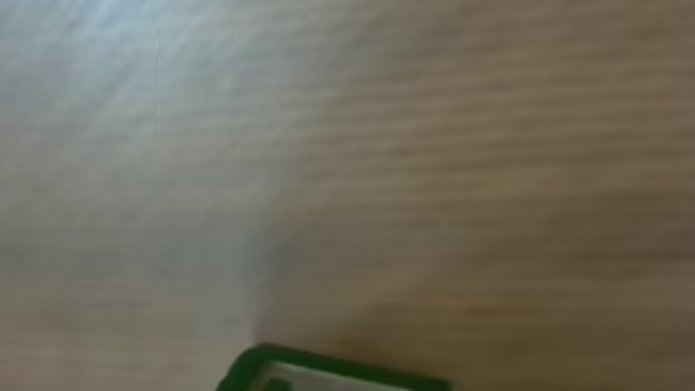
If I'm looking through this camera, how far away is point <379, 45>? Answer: Its depth is about 3.8 in.
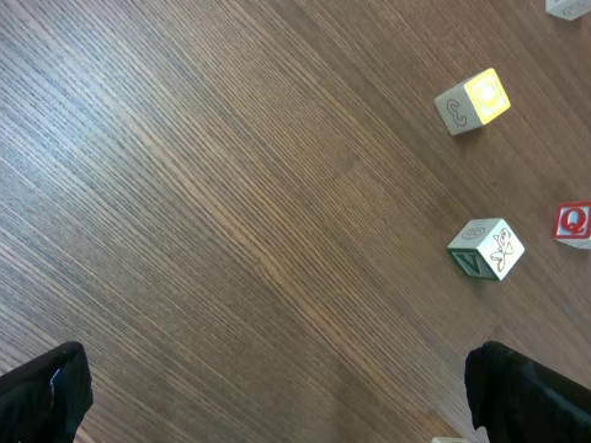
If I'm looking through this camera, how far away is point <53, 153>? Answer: Its depth is about 8.1 in.
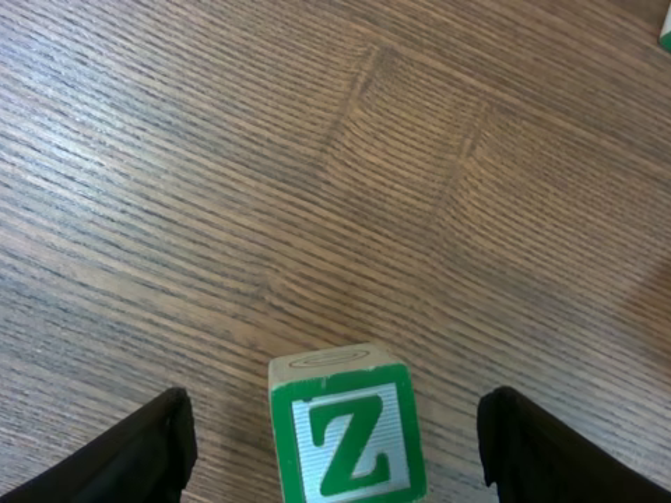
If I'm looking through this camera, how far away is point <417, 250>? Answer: Its depth is about 5.2 in.
